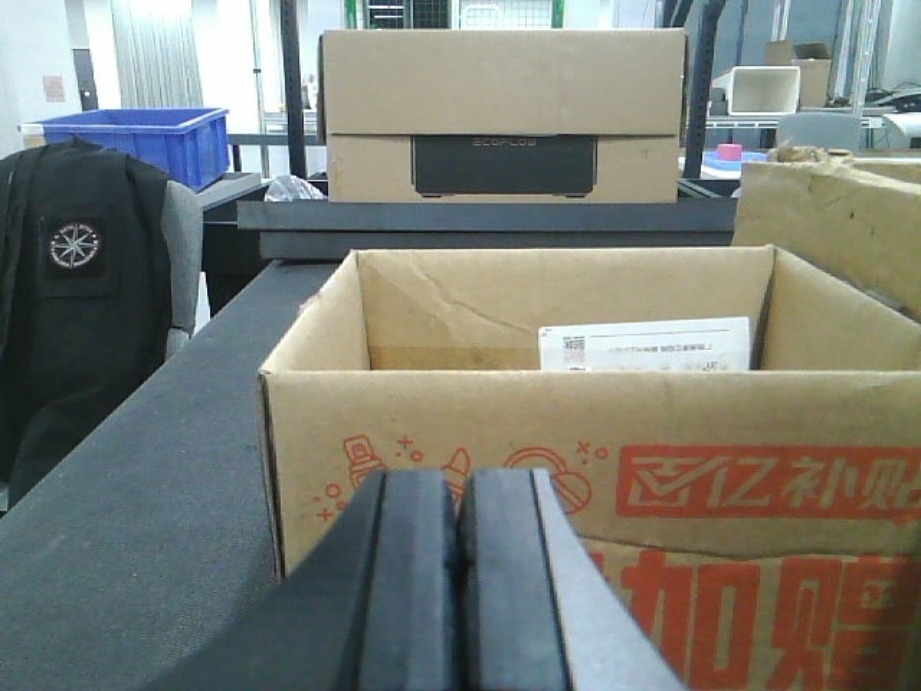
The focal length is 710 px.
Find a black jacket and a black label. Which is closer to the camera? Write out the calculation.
Black jacket: at (81, 290), depth ≈ 111.6 cm
Black label: at (504, 169), depth ≈ 96.4 cm
Comparison: 96.4 < 111.6
Closer: black label
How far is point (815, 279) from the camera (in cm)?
33.2
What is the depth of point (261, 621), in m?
0.070
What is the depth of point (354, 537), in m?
0.085
